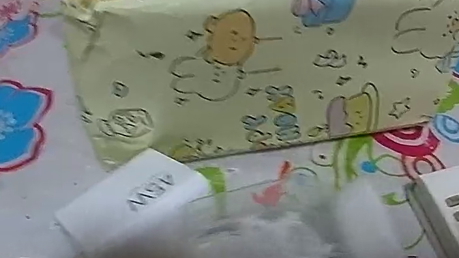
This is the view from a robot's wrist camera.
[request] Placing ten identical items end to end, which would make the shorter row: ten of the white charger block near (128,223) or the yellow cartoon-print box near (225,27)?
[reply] The white charger block
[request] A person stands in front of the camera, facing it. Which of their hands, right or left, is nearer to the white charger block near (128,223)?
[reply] Right
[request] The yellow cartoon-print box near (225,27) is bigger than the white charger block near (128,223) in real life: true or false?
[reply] True
